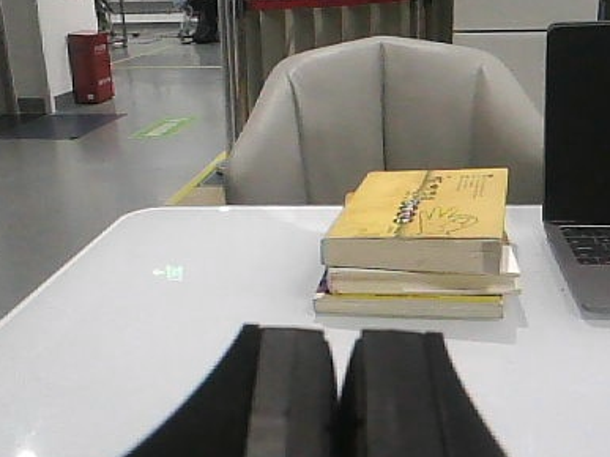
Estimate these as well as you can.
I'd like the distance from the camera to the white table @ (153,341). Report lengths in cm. The camera is 60.9 cm from the white table @ (153,341).
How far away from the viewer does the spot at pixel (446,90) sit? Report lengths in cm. Roughly 114.9 cm from the viewpoint.
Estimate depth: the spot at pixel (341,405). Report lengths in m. I'd say 0.105 m.
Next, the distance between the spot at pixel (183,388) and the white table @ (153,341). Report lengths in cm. It comes to 8.3 cm.
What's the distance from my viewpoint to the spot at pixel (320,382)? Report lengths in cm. The depth is 10.3 cm.
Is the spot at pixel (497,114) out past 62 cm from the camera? Yes.
